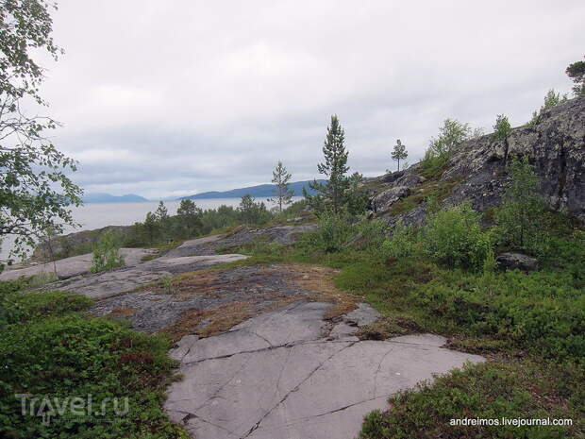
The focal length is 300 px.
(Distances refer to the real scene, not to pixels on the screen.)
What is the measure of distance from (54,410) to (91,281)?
1496 centimetres

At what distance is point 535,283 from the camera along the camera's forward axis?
1083 centimetres

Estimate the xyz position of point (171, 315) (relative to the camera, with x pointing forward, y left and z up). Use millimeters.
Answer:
(11039, 4505, -3576)

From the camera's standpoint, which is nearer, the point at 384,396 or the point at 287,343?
the point at 384,396

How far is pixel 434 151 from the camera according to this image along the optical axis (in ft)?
247

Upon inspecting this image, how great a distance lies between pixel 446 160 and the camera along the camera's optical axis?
61938 mm

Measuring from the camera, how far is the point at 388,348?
777 centimetres

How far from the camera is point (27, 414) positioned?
545 cm

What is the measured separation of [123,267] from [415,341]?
76.3 ft

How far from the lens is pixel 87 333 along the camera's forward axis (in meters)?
8.19

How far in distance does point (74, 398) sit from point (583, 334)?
1196 centimetres

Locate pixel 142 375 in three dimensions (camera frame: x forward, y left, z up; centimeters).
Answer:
(728, 369, -382)

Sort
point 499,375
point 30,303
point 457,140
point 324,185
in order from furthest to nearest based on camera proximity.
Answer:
1. point 457,140
2. point 324,185
3. point 30,303
4. point 499,375

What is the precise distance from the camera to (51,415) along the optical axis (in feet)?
18.4

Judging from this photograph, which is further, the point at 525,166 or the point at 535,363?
the point at 525,166

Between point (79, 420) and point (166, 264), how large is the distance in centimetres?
1979

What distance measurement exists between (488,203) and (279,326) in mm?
20583

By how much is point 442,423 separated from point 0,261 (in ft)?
27.1

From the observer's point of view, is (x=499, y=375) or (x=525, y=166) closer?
(x=499, y=375)

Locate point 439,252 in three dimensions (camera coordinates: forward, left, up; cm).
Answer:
(1396, -689, -155)

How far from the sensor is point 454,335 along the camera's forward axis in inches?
343

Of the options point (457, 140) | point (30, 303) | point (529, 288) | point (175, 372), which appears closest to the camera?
point (175, 372)

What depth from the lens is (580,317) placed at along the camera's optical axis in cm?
802
